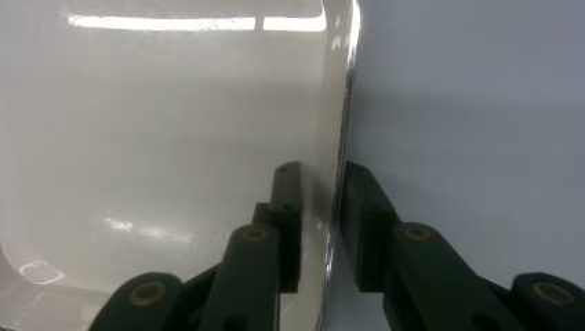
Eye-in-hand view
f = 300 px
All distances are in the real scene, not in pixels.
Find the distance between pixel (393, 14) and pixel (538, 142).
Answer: 68 millimeters
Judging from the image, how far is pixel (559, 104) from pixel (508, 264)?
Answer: 61 millimeters
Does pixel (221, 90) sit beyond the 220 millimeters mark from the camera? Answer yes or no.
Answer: no
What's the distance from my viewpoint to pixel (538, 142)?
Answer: 104 millimeters
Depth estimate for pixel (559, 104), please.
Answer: 101 millimeters
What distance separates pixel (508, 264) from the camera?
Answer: 115 millimeters
